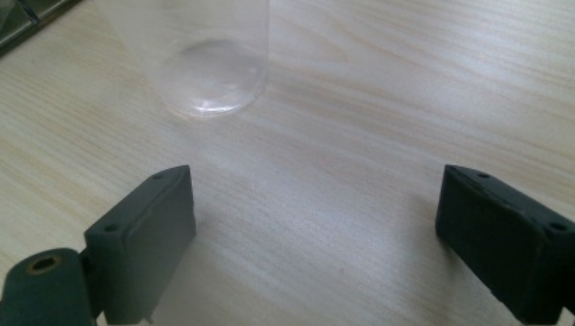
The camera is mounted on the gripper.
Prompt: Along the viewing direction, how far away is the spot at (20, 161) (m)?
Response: 0.118 metres.

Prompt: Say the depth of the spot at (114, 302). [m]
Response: 0.064 metres.

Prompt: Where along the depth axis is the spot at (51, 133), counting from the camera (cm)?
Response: 12.4 centimetres.

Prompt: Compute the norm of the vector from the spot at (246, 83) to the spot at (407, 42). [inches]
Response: 3.3 inches.

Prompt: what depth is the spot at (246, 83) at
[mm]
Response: 123 millimetres.

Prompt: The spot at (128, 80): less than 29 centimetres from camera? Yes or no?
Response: Yes.

